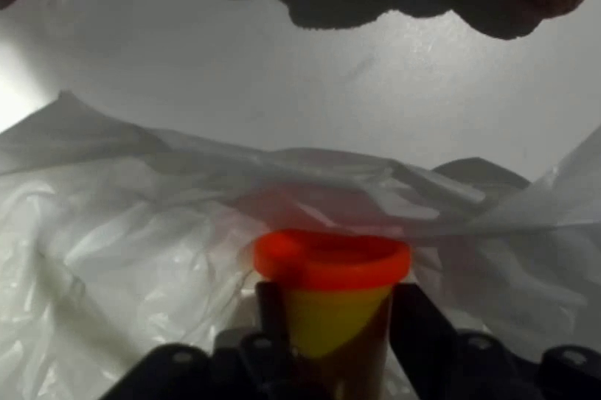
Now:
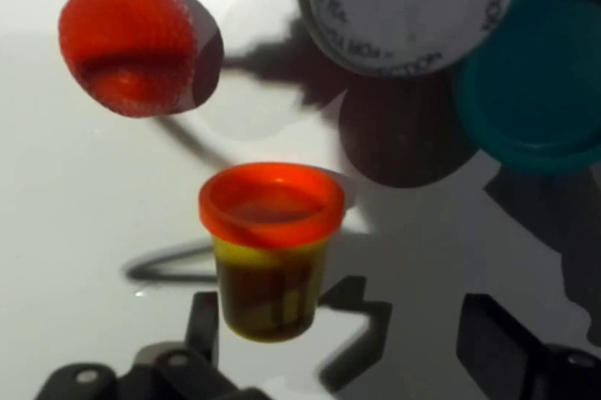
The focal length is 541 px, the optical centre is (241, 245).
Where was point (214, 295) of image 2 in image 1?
on the gripper
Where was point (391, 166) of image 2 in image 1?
out of view
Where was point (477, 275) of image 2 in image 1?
out of view
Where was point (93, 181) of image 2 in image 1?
out of view
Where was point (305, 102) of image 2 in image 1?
out of view
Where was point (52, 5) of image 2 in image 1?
out of view
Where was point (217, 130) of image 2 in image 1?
out of view
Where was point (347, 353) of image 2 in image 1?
out of view
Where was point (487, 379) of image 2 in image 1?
on the gripper
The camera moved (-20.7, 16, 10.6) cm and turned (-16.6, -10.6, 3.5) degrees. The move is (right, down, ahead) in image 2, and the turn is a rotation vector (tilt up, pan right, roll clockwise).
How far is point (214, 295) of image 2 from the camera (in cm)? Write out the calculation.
In image 1: it moves with the camera, so can't triangulate
Depth ≈ 15.5 cm
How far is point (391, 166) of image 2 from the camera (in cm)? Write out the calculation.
In image 1: out of view, so can't triangulate
Depth ≈ 20.7 cm
